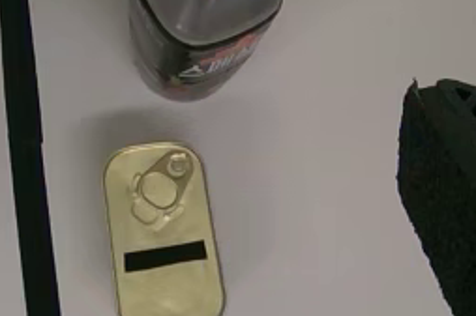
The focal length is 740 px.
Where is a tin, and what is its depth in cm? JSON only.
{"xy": [156, 193], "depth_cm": 39.1}
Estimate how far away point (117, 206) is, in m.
0.39
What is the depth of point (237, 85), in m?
0.47
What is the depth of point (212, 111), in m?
0.46
